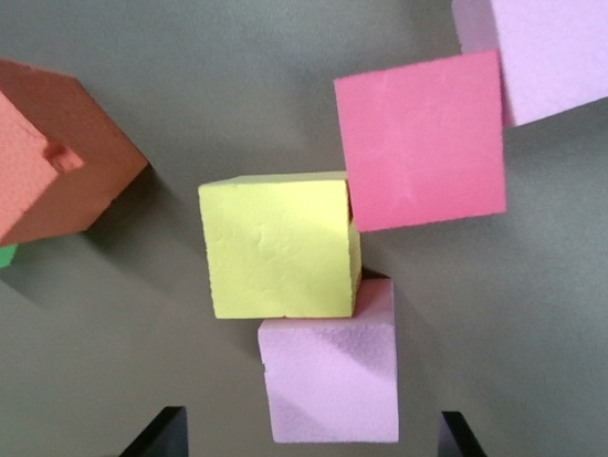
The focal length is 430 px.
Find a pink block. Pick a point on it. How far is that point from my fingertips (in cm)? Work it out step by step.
Where the fingertips would meet: at (313, 432), depth ≈ 16.4 cm
Pink block: at (332, 376), depth ≈ 19.0 cm
Forward = object depth − fingertip depth = 19.0 − 16.4 = 2.6 cm
Right of the fingertips ≈ 0.7 cm
Down from the fingertips ≈ -1.5 cm
Distance = √(forward² + right² + down²) = √(2.6² + 0.7² + (-1.5)²) = 3.1 cm
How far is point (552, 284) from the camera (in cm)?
23.2
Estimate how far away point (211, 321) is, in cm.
25.9
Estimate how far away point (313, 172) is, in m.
0.228
